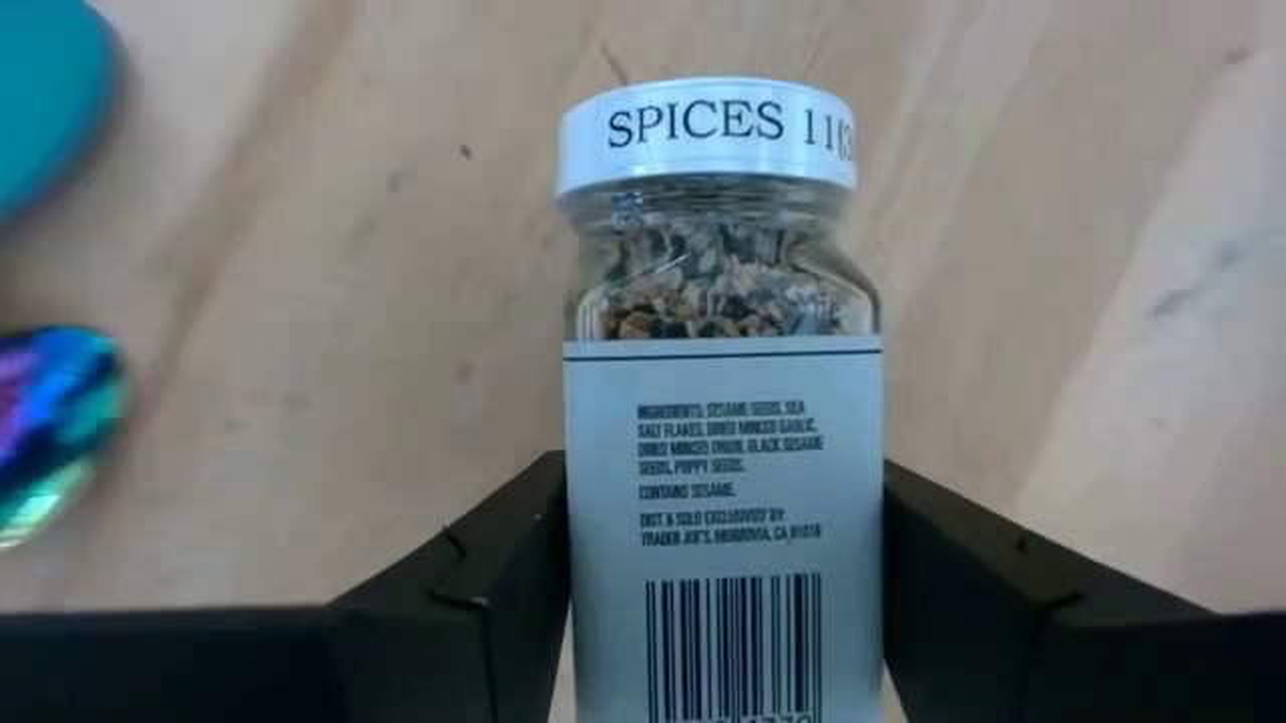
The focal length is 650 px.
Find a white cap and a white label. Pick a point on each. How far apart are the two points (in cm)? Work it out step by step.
White cap: pixel (694, 123), depth ≈ 7.9 cm
White label: pixel (726, 430), depth ≈ 7.9 cm
Gap across the image ≈ 3.8 cm
Depth gap = 7.9 − 7.9 = 0.0 cm
Total distance = √(gap across the image² + depth gap²) = √(3.8² + 0.0²) = 3.8 cm
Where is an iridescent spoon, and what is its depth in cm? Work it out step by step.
Position in the image: (65, 390)
Opposite edges: (63, 328), (63, 509)
Size in pixels = 509 − 328 = 181 px
Actual size ≈ 3.6 cm
Distance from the camera = focal length × actual size ÷ size in pixels = 650 × 3.6 ÷ 181 = 12.9 cm
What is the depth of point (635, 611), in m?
0.08
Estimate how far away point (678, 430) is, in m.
0.08
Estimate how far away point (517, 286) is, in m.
0.14
